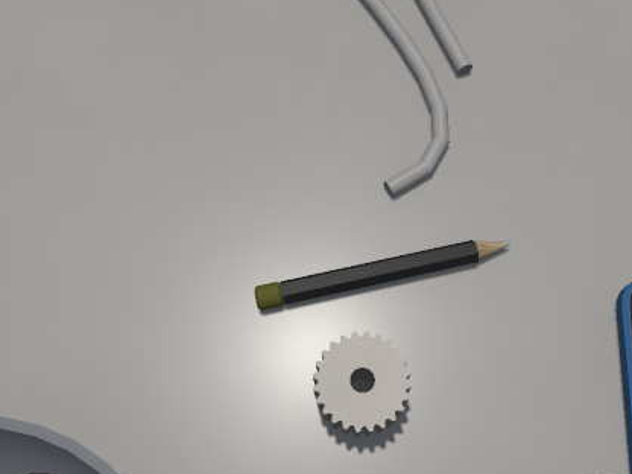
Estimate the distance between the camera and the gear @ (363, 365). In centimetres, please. 19.2 cm.
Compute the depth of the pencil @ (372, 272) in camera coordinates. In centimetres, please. 21.8 cm.
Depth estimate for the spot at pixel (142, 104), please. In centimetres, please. 25.6 cm.
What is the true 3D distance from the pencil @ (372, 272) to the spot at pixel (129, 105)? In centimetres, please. 11.8 cm.
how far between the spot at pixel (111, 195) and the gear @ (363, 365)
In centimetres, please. 11.6 cm.
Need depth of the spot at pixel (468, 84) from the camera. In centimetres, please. 25.4 cm.
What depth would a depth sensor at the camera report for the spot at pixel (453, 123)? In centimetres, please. 24.7 cm.
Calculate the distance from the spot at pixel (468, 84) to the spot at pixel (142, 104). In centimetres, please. 13.0 cm.
